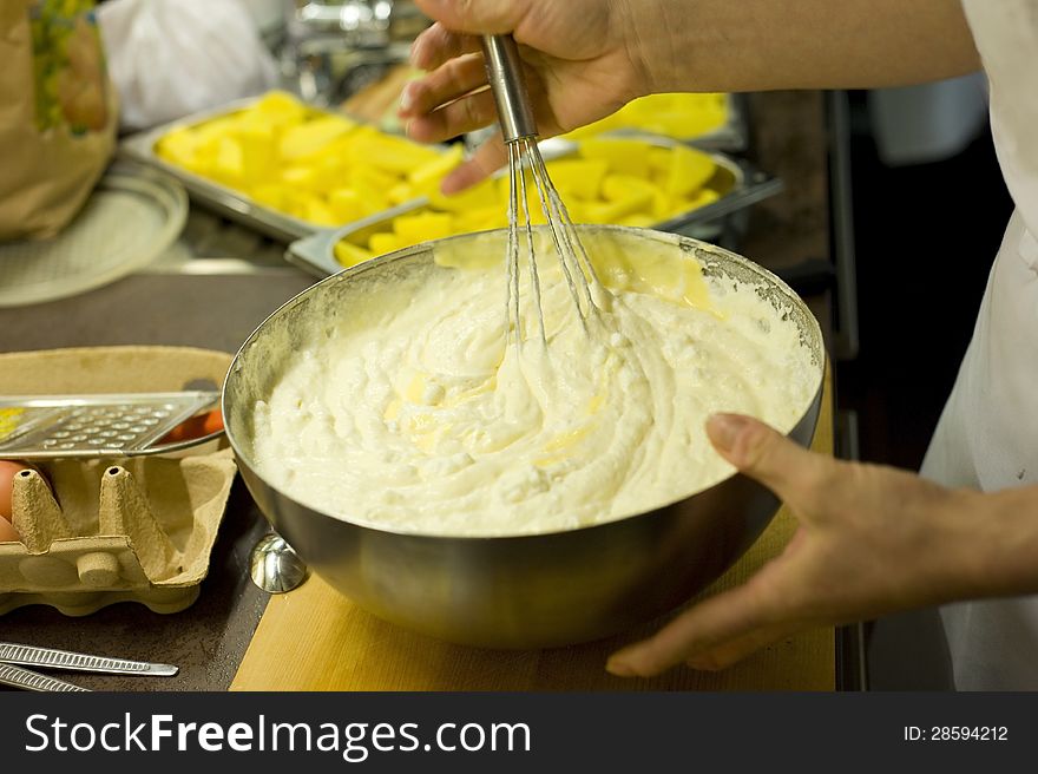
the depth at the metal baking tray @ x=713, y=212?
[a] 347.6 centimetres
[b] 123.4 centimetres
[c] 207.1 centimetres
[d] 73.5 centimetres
[b]
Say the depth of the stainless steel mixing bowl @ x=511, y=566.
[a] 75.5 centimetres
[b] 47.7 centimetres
[a]
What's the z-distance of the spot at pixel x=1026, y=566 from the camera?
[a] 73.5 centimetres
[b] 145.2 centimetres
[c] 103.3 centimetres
[a]
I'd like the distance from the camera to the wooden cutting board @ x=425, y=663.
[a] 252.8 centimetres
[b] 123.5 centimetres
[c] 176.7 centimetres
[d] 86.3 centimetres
[d]
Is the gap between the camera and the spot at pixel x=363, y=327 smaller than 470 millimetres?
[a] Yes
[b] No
[b]
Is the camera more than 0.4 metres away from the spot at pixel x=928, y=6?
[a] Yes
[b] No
[a]
